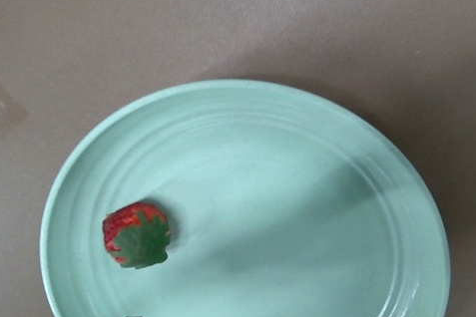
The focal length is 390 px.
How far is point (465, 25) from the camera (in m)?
0.169
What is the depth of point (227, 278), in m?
0.210
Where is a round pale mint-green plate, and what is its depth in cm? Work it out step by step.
Position in the image: (400, 226)
Edge pixels: (40, 247), (447, 247)
Apparent size = 447 − 40 = 407 px
True size ≈ 19.1 cm
Distance = focal length × true size / apparent size = 390 × 19.1 / 407 = 18.3 cm
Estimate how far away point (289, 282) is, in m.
0.208
